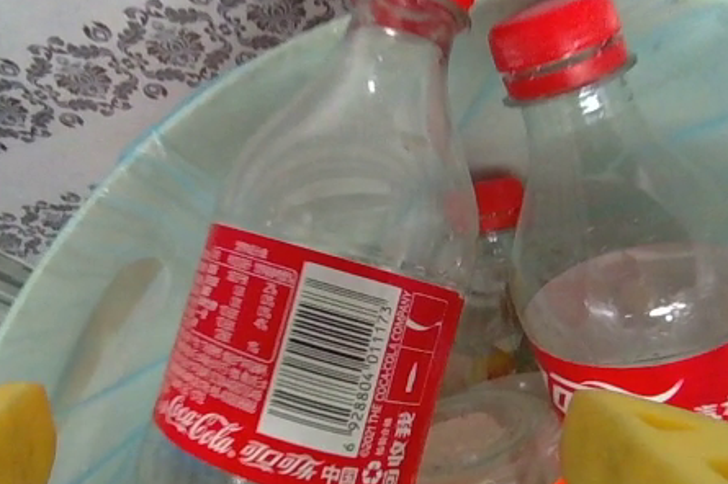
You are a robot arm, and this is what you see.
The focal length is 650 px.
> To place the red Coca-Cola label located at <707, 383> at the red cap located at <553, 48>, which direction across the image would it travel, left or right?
left
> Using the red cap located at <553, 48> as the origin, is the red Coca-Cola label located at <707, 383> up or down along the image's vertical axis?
down
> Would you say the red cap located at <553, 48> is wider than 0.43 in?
yes
